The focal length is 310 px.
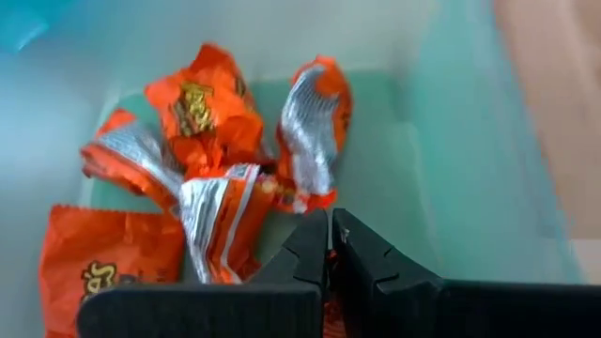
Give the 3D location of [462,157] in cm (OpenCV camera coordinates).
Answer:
(7.7, -0.7, 14.7)

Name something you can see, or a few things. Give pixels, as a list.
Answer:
- orange candy (328,305)

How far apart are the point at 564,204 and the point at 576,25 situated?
0.343 ft

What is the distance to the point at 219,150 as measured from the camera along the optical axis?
0.129 meters

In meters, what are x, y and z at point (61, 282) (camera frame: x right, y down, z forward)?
(-0.091, 0.042, 0.114)

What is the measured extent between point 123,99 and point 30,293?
0.109 meters

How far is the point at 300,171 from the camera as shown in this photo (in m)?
0.129

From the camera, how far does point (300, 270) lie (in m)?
0.064

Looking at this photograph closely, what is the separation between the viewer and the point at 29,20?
197 mm

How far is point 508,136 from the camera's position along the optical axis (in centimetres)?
14.8

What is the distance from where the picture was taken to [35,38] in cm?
20.1

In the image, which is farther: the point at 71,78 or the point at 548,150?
the point at 71,78

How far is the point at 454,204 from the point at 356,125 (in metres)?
0.060

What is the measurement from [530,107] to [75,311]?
218mm

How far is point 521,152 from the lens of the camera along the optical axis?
14.5 cm

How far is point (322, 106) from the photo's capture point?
0.138 meters

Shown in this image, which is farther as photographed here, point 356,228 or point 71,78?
point 71,78

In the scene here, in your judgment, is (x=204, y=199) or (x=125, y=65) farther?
(x=125, y=65)
